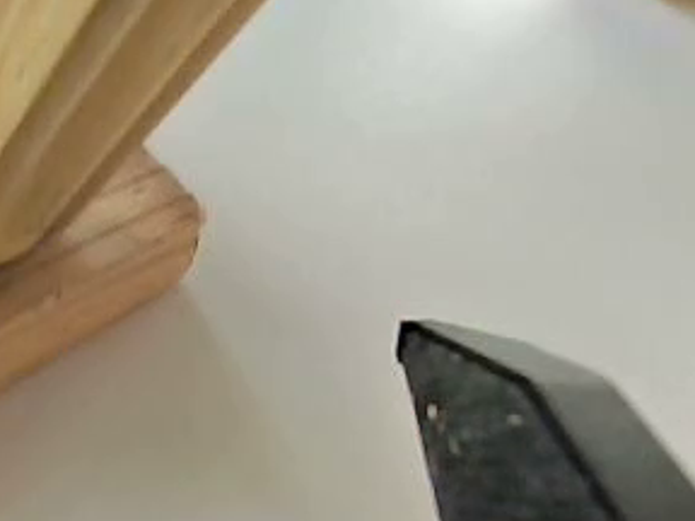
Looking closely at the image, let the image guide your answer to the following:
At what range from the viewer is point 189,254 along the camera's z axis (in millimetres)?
164

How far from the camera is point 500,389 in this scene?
0.260ft

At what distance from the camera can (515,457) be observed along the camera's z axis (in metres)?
0.076

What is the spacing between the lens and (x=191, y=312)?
6.69 inches

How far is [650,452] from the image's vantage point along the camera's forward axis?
69 mm

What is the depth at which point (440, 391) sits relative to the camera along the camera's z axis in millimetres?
94

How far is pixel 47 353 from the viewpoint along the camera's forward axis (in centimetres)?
14.2

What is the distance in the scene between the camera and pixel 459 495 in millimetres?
88

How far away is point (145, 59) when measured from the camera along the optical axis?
0.097m

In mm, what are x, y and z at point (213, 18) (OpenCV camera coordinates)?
(-18, -32, 97)
